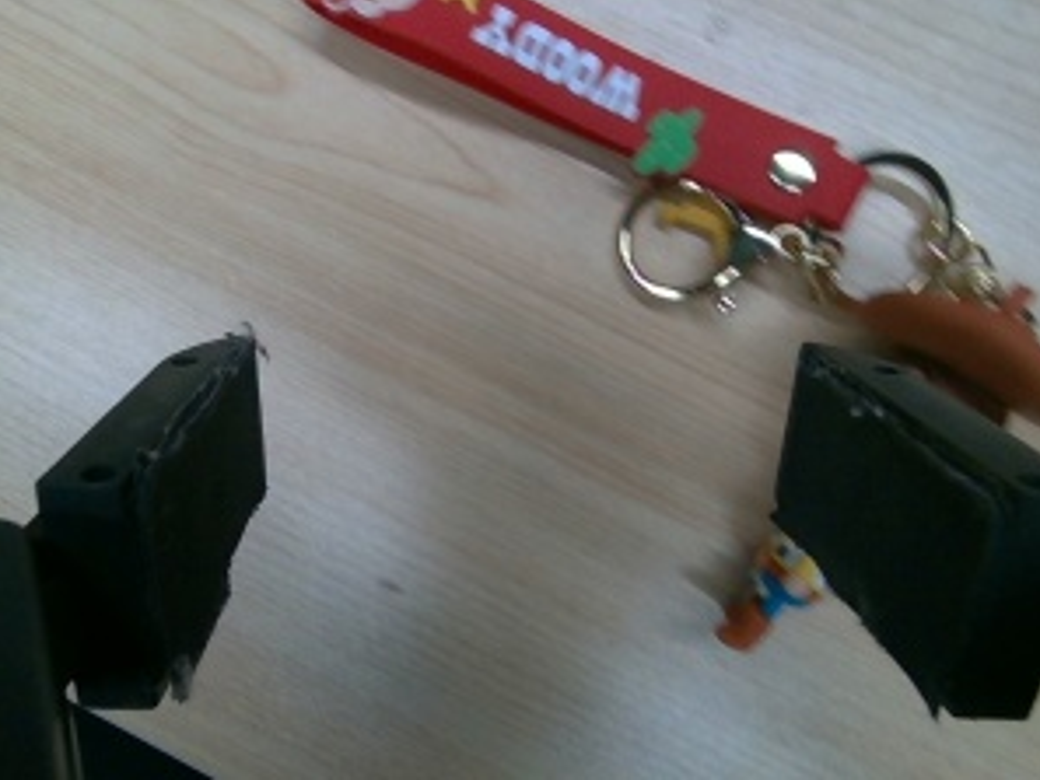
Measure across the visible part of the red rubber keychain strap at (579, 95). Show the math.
True size ≈ 1.7 cm
Edge pixels: (564, 128), (607, 40)
Size in pixels = √((607 - 564)² + (128 - 40)²) = 98 px
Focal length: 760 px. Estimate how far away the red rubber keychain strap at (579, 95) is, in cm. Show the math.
Depth = focal length × true size / size in pixels = 760 × 1.7 / 98 = 13.2 cm
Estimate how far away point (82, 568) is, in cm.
6.8
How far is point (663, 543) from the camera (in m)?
0.149
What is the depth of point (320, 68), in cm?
15.3
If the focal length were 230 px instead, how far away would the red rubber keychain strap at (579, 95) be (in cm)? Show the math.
Depth = focal length × true size / size in pixels = 230 × 1.7 / 98 = 4.0 cm
